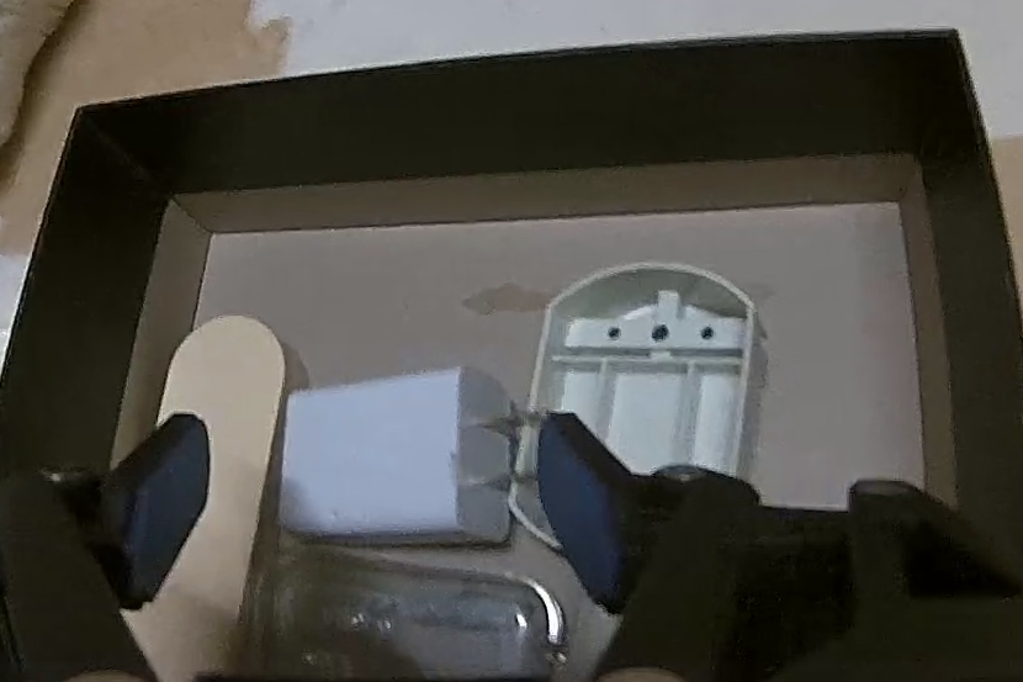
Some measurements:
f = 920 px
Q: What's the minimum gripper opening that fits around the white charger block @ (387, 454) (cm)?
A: Best guess: 3.7 cm.
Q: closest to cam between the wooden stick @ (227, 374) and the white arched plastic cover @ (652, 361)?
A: The white arched plastic cover, it seems.
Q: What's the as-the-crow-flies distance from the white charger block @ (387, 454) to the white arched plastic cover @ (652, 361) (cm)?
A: Close to 6.1 cm.
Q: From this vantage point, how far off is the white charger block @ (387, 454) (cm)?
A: It's 19.3 cm away.
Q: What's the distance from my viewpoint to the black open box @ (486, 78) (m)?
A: I'd say 0.184 m.
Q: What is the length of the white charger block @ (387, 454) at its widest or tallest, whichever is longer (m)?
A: I'd put the white charger block @ (387, 454) at 0.053 m.
